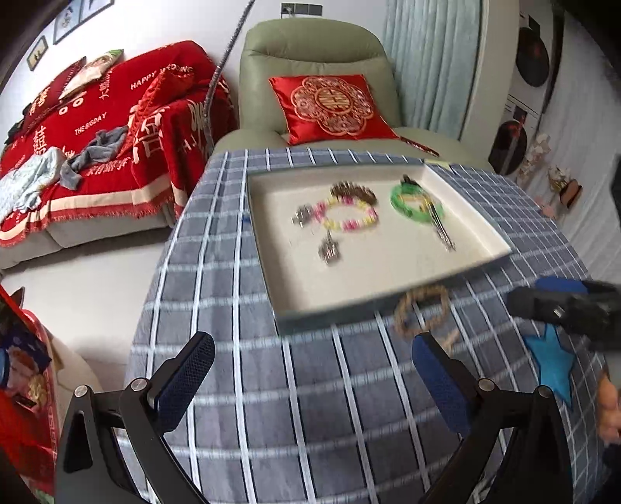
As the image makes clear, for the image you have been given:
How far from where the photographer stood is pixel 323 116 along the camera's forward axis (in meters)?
0.721

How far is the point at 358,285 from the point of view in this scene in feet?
0.695

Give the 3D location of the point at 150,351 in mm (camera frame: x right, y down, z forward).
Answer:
(-137, 73, 159)

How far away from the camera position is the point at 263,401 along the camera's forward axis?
146mm

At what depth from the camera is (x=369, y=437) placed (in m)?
0.129

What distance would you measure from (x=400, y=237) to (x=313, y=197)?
0.123 meters

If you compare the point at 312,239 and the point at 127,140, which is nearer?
the point at 312,239

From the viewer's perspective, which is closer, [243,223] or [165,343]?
[165,343]

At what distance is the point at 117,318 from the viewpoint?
0.721 meters

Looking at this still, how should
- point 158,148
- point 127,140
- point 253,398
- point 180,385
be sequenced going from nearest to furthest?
point 180,385, point 253,398, point 158,148, point 127,140

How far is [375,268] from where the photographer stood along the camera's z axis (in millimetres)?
226

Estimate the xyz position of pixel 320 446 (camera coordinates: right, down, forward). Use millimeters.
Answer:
(4, 120, 125)

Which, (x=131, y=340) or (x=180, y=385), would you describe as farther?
(x=131, y=340)

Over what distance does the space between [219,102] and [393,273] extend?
1266 millimetres

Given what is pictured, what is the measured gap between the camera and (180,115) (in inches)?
22.61

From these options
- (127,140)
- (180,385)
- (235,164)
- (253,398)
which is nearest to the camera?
(180,385)

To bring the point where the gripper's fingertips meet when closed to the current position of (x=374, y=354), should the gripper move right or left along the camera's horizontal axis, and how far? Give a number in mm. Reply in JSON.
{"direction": "right", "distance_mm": 47}

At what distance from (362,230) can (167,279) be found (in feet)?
0.703

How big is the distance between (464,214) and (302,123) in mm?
644

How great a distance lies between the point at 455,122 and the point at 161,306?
4.081 ft

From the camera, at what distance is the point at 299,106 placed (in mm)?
722

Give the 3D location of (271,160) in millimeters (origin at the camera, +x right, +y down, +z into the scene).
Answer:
(-74, -184, 388)

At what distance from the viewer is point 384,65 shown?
0.859 metres

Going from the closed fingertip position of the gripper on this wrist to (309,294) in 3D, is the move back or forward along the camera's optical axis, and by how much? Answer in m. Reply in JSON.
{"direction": "forward", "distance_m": 0.073}

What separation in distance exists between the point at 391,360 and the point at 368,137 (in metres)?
0.807

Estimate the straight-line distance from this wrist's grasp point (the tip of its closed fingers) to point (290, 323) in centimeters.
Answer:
3.6

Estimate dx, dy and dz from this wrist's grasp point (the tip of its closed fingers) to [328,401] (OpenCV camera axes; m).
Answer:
(0.010, 0.060, 0.016)
